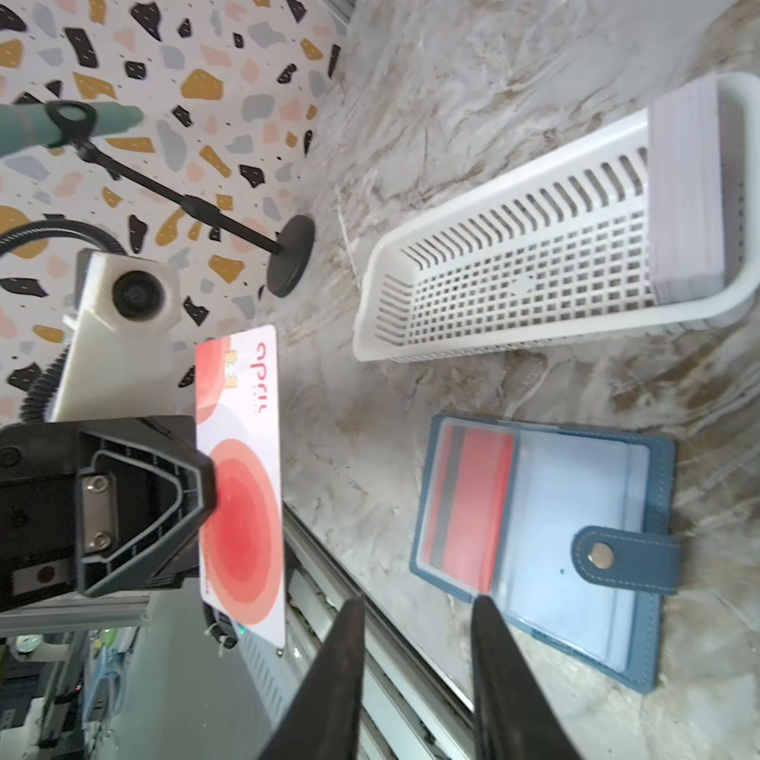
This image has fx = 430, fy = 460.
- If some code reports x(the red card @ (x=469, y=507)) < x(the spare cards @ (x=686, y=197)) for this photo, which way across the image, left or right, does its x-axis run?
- right
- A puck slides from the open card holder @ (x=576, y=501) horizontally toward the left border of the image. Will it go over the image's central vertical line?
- yes
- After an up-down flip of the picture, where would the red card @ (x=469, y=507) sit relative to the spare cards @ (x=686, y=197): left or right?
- left
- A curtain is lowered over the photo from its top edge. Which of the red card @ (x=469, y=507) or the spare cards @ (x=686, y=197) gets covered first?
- the spare cards
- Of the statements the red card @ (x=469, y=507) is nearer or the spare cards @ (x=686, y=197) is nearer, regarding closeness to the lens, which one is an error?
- the red card is nearer
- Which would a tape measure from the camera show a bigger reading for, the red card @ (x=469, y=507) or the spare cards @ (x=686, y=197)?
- the red card
